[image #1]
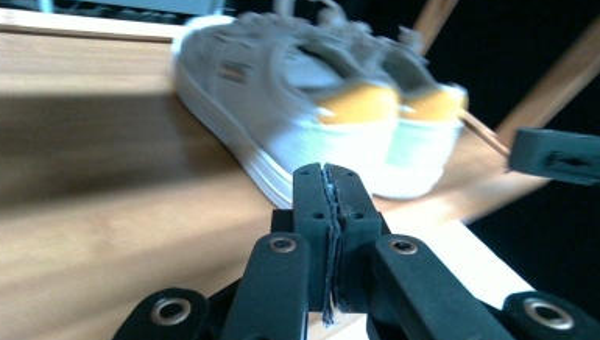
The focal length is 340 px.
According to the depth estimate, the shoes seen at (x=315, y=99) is 14.0 centimetres from the camera.
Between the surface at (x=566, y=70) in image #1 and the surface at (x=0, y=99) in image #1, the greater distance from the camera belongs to the surface at (x=566, y=70) in image #1.
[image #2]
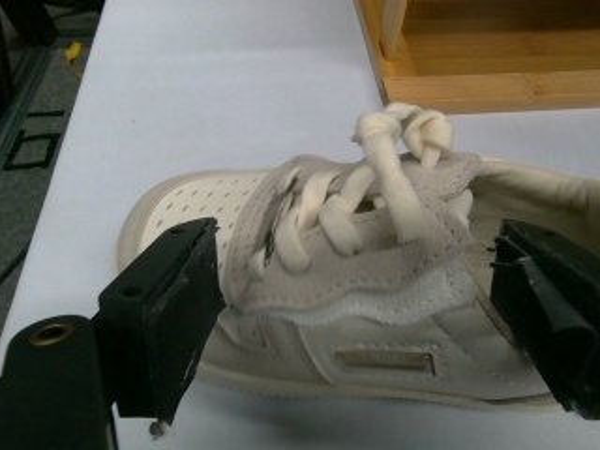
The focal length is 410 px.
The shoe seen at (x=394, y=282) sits 9.5 centimetres from the camera.
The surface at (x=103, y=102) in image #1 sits 18.0 centimetres from the camera.
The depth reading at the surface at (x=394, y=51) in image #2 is 21.9 centimetres.
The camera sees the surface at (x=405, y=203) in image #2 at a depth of 9.1 centimetres.
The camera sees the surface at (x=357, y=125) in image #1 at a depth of 14.4 centimetres.
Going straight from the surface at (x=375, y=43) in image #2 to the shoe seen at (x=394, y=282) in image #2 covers 18.1 centimetres.
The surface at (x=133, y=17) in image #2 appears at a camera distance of 26.2 centimetres.
